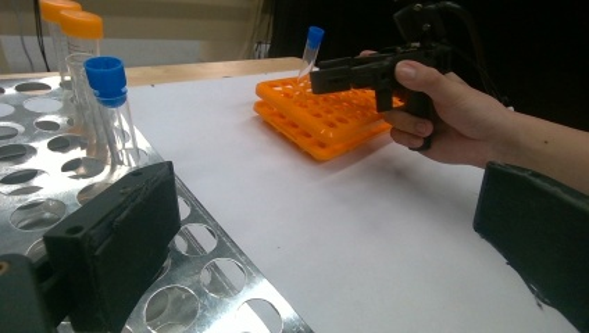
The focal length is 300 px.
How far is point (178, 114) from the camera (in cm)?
35.5
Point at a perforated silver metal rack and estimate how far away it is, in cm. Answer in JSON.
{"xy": [211, 294], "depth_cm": 12.1}
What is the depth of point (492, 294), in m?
0.256
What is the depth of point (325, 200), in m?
0.300
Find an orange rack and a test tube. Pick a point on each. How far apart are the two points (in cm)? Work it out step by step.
Orange rack: at (329, 121), depth ≈ 33.4 cm
Test tube: at (104, 67), depth ≈ 14.0 cm
Difference across the image ≈ 12.8 cm
Depth difference = 33.4 - 14.0 = 19.4 cm
Total distance = √(difference across the image² + depth difference²) = √(12.8² + 19.4²) = 23.2 cm
